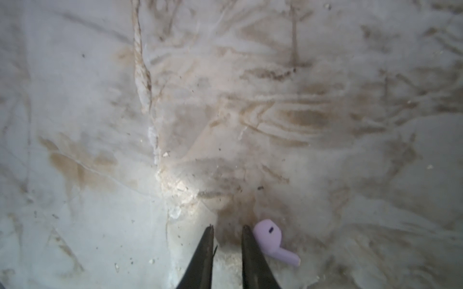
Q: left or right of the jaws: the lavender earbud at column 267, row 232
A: right
